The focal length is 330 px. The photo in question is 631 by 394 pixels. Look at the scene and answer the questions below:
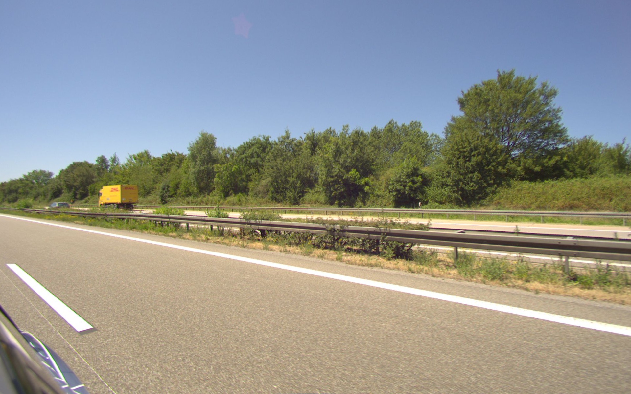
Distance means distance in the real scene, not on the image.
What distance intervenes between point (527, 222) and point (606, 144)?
43.0 feet

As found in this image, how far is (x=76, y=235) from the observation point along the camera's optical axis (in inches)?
569

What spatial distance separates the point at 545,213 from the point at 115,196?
177 feet

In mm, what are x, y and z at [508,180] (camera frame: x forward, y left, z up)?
(28406, -17163, 1343)

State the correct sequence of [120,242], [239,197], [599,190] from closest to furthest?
[120,242]
[599,190]
[239,197]

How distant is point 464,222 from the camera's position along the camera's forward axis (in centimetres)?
2277

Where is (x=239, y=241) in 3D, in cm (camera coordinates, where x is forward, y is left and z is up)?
(1137, 248, -155)

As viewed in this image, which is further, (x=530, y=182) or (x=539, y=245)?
(x=530, y=182)

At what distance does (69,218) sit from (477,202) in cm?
3284

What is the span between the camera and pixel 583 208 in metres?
23.5

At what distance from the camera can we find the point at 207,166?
5871 centimetres

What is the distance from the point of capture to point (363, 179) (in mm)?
35185

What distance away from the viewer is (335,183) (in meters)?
37.0

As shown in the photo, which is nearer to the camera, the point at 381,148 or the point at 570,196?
the point at 570,196

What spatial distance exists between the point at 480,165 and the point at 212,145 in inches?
1736

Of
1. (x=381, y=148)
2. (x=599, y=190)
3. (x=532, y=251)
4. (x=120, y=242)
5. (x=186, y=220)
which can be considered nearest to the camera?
(x=532, y=251)

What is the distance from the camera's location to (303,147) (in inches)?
1936

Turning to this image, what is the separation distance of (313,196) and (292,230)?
1229 inches

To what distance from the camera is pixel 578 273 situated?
610 centimetres

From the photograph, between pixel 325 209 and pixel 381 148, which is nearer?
pixel 325 209

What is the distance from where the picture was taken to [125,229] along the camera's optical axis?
56.1ft

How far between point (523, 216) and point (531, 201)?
1904 mm

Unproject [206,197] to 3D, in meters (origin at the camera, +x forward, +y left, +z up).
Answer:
(56.77, 18.02, -0.28)
